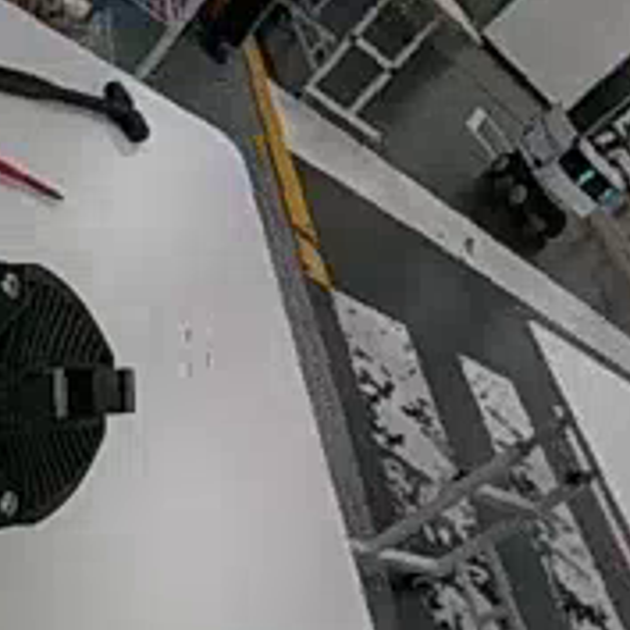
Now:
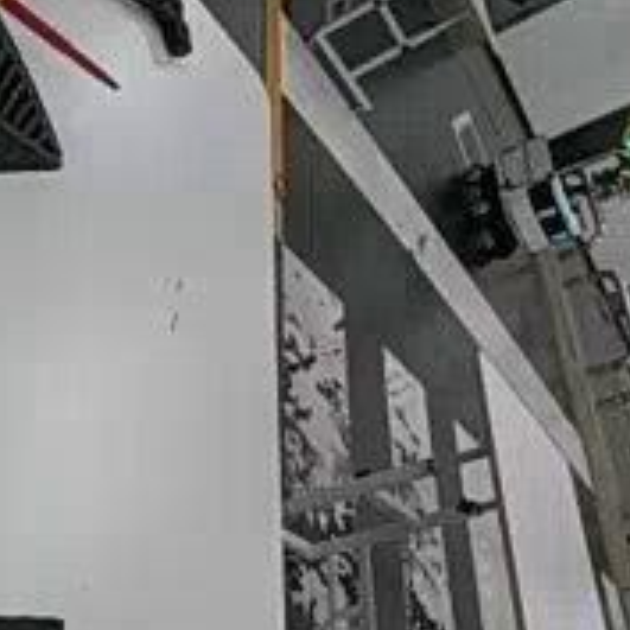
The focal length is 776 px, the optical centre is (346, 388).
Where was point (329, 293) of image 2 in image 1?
[388, 320]
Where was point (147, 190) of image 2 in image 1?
[137, 264]
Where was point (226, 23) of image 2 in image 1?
[219, 106]
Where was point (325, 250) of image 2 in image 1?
[374, 282]
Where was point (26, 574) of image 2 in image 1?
[93, 612]
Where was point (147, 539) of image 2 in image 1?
[205, 562]
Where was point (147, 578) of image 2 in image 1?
[213, 596]
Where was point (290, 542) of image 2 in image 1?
[409, 564]
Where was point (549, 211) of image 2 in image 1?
[588, 174]
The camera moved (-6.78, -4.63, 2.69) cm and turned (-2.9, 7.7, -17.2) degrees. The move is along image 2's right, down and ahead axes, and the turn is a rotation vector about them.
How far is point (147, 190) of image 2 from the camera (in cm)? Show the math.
Same point in image 1: (137, 264)
Lens distortion: small
Without the rotation = (137, 264) rotated by (2.9, -7.7, 17.2) degrees = (74, 142)
Parallax in x = 74 - 147 = -73 px
Pixels from centre = 74 - 346 = -272 px
Depth = (focal length × move right - pixels from centre × move ahead) / parallax = (776 × (-6.78) - (-272) × 2.69) / (-73) = (-5261.28 - (-731.68)) / (-73) = -4529.6 / (-73) = 62.0 cm
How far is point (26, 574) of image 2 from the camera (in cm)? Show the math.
Same point in image 1: (93, 612)
Lens distortion: small
Without the rotation = (93, 612) rotated by (2.9, -7.7, 17.2) degrees = (-77, 478)
Parallax in x = -77 - 26 = -103 px
Pixels from centre = -77 - 346 = -423 px
Depth = (focal length × move right - pixels from centre × move ahead) / parallax = (776 × (-6.78) - (-423) × 2.69) / (-103) = (-5261.28 - (-1137.87)) / (-103) = -4123.41 / (-103) = 40.0 cm
